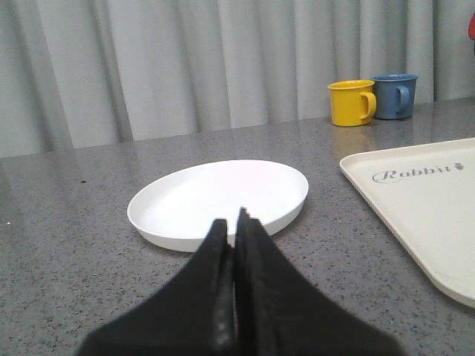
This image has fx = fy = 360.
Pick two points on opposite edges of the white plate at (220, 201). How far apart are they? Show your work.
Physical span ≈ 17.5 cm
Edge pixels: (128, 220), (309, 188)
Span in the image = √((309 − 128)² + (220 − 188)²) = 184 px
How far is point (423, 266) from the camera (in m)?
0.242
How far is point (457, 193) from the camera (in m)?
0.338
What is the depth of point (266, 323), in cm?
6.6
